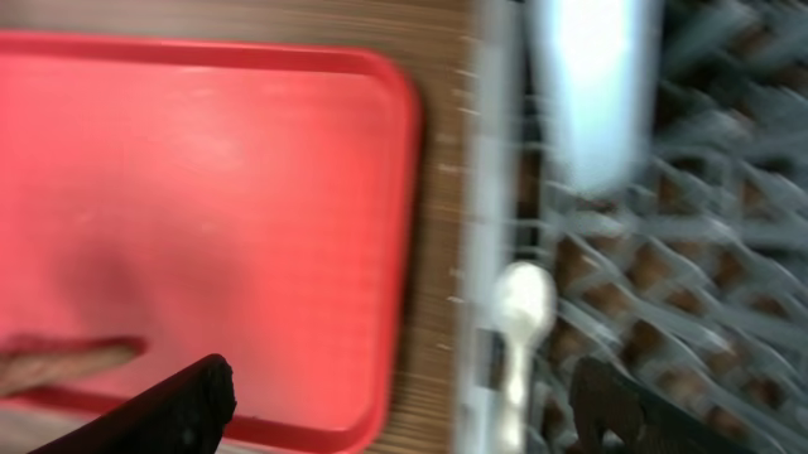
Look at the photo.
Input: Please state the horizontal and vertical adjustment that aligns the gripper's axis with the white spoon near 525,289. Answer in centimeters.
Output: 7.6 centimeters right, 6.9 centimeters down
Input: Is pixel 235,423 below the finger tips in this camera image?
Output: Yes
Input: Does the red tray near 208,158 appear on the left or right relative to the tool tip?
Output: Left
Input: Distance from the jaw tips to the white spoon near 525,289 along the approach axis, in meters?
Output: Roughly 0.141 meters
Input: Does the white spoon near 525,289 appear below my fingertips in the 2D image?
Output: No
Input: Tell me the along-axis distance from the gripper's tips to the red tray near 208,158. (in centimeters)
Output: Roughly 23.7 centimeters
